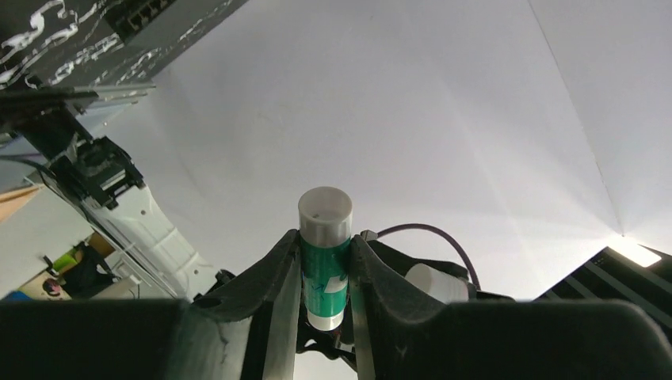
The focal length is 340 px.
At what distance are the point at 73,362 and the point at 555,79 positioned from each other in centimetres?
92.5

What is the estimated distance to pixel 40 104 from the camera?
42.6cm

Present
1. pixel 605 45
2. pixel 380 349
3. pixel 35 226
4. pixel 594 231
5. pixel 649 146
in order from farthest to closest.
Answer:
pixel 35 226 → pixel 594 231 → pixel 649 146 → pixel 605 45 → pixel 380 349

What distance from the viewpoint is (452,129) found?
773 mm

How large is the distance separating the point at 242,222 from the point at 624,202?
0.924m

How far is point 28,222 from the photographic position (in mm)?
2360

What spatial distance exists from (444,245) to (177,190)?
654 mm

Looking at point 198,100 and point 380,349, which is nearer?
point 380,349

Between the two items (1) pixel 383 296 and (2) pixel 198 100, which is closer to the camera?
(1) pixel 383 296

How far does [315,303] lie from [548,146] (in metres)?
0.849

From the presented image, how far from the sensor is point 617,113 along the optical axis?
0.684m

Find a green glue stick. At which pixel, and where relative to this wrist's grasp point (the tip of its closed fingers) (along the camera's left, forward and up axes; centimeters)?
(325, 272), offset (-0.1, -2.0, -1.2)

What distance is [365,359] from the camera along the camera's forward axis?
84 mm

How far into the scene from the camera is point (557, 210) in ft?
2.794

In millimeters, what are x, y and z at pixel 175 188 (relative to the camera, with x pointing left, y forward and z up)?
(354, 784, 12)

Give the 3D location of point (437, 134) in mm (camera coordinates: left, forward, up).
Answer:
(-242, 775, 134)

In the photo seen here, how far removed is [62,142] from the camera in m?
0.445

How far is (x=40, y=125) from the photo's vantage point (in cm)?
43.8
